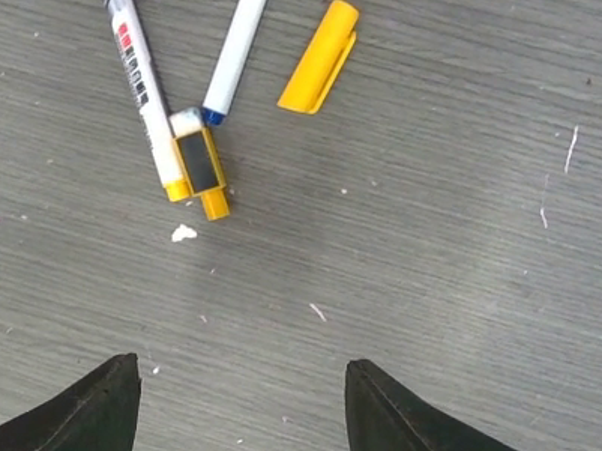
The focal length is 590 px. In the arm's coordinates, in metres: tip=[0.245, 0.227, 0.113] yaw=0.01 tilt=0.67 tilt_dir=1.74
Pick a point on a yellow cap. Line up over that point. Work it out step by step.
Yellow cap: at (325, 57)
Going straight down, the gripper lands at: (274, 290)
Error right in the picture ≈ 0.019 m
Error up in the picture ≈ 0.090 m
Picture right, in the arm's axes = (cos(yaw), sin(yaw)) = (cos(0.01), sin(0.01)) = (1.000, 0.010)
Picture up, in the arm's axes = (-sin(yaw), cos(yaw)) = (-0.010, 1.000)
Move = error right * picture right + error up * picture up = 0.019 * (1.000, 0.010) + 0.090 * (-0.010, 1.000) = (0.018, 0.090) m
Target = tip + move = (0.245, 0.227) + (0.018, 0.090) = (0.263, 0.317) m
Length of the move = sqrt(0.018^2 + 0.090^2) = 0.092 m
Already lined up (within 0.02 m)? 0.092 >= 0.02, so no
